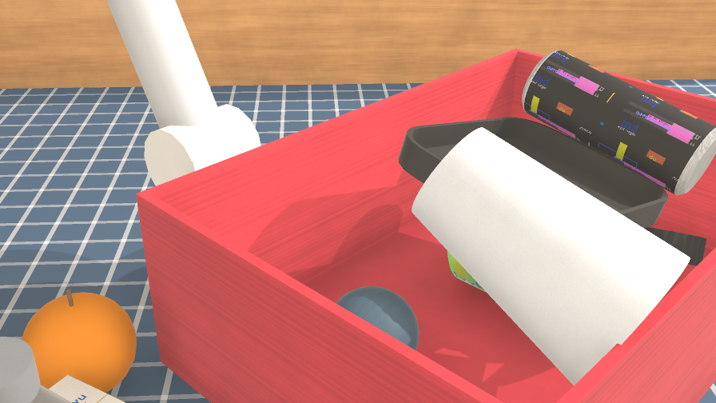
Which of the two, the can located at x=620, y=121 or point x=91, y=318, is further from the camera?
The can located at x=620, y=121.
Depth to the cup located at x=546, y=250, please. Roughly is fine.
Approx. 328 mm.
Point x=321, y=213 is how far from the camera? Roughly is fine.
Approx. 539 mm.
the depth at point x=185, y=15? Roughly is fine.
Approx. 879 mm.
